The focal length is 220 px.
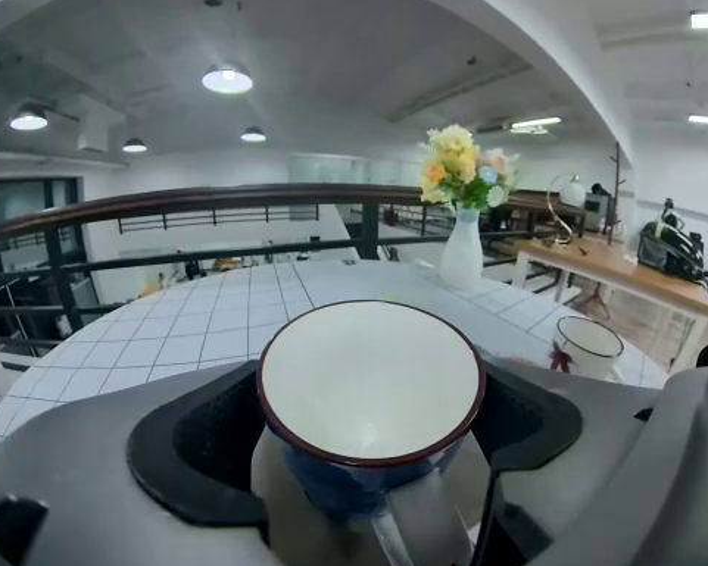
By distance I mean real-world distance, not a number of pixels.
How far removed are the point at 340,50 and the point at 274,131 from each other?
2.392 meters

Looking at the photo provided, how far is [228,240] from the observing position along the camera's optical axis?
16.123ft

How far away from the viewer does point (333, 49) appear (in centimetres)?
230.7

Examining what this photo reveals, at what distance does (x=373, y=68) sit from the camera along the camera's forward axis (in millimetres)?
2799

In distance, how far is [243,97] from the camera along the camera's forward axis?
11.074 ft

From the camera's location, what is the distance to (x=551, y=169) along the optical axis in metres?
3.677

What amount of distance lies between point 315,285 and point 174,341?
29.4 cm

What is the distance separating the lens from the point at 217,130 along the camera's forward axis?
368.3cm

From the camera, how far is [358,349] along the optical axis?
97mm

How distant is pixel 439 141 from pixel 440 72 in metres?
4.358

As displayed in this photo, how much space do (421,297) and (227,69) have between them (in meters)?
2.466

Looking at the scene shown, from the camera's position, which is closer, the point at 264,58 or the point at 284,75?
the point at 264,58

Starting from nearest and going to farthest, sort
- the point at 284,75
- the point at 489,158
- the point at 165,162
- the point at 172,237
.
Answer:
the point at 489,158 → the point at 284,75 → the point at 165,162 → the point at 172,237

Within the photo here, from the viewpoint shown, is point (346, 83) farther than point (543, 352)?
Yes

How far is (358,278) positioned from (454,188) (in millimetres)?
299

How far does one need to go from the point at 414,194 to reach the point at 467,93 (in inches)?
177.10

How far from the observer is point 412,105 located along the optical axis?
13.219 feet

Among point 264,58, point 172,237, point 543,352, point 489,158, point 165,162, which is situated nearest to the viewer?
point 543,352

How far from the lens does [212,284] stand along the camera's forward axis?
0.475 meters

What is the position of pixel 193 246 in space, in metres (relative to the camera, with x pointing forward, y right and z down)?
(4.639, -3.830, -0.781)

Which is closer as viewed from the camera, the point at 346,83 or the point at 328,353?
the point at 328,353

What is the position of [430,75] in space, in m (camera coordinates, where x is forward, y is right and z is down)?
(2.870, 1.379, -3.711)

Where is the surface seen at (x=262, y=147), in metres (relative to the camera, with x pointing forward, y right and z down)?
(4.286, -2.106, -3.009)
